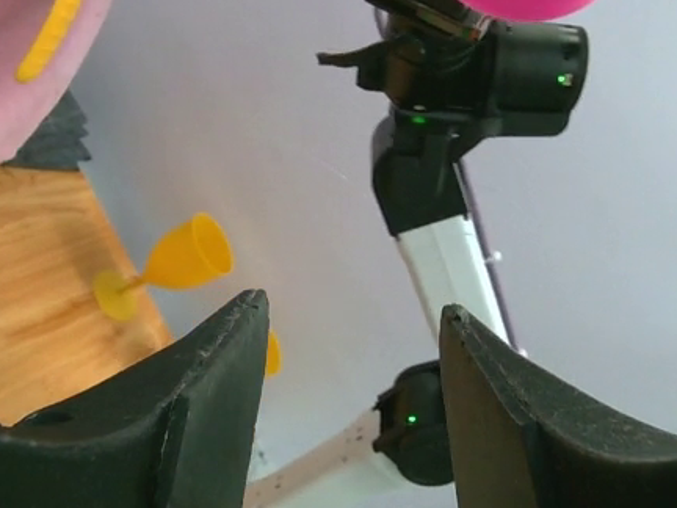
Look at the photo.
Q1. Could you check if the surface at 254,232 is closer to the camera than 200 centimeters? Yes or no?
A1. yes

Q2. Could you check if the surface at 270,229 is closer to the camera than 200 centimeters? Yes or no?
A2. yes

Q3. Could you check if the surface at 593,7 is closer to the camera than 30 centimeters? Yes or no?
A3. no

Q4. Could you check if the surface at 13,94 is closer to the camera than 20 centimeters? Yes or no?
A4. no

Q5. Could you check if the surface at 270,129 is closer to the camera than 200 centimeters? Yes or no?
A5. yes

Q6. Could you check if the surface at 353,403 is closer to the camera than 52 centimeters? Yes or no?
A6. no

